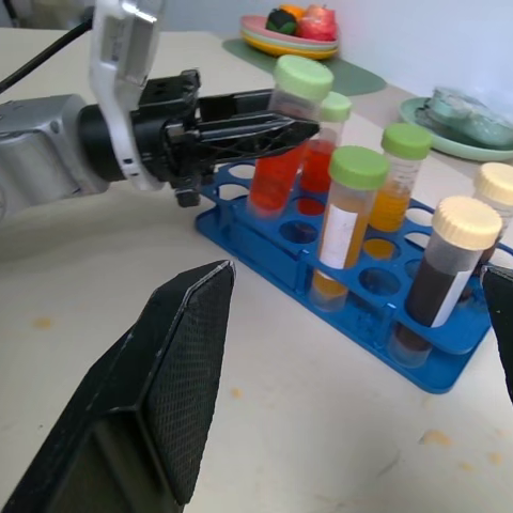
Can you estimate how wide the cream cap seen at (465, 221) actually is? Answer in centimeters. Around 3.4 centimeters
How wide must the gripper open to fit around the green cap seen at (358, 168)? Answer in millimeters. Around 33 millimeters
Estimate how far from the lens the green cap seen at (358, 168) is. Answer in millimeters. Around 245 millimeters
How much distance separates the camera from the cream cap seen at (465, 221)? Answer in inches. Around 8.7 inches
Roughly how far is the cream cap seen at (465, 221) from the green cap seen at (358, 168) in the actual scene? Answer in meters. Around 0.068 meters
